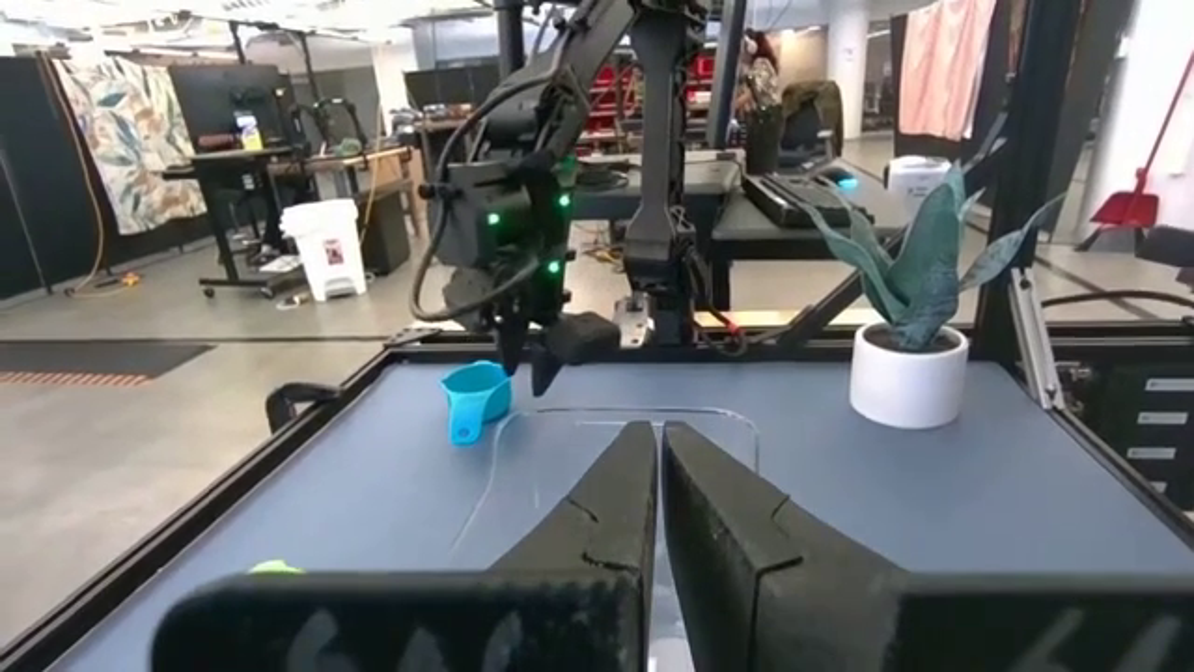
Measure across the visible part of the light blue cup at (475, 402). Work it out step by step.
True size ≈ 6.5 cm
Edge pixels: (450, 407), (509, 397)
Size in the image = √((509 − 450)² + (407 − 397)²) = 60 px
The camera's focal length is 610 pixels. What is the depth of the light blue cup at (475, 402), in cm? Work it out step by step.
Depth = focal length × true size ÷ size in the image = 610 × 6.5 ÷ 60 = 66.1 cm
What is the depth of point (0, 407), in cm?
296.3
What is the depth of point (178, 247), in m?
5.169
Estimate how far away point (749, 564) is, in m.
0.060
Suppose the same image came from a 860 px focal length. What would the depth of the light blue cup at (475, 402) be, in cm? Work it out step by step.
Depth = focal length × true size ÷ size in the image = 860 × 6.5 ÷ 60 = 93.2 cm
